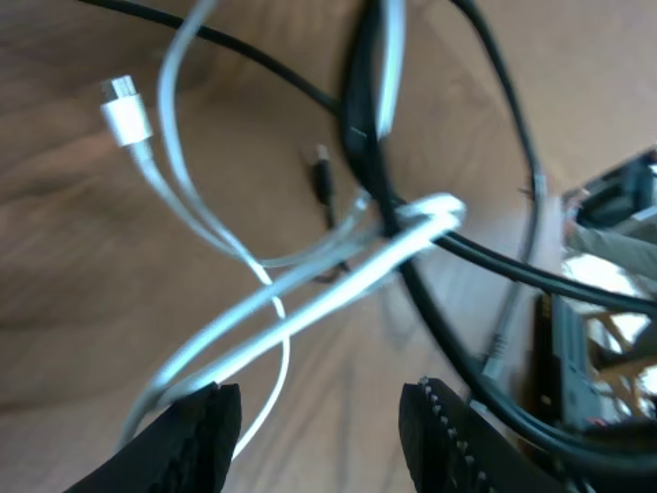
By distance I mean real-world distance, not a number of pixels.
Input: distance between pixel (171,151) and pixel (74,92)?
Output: 0.060 meters.
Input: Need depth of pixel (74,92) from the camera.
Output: 0.244 meters.
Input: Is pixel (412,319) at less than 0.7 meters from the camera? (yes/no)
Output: Yes.
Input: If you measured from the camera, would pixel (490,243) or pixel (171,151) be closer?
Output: Pixel (171,151).
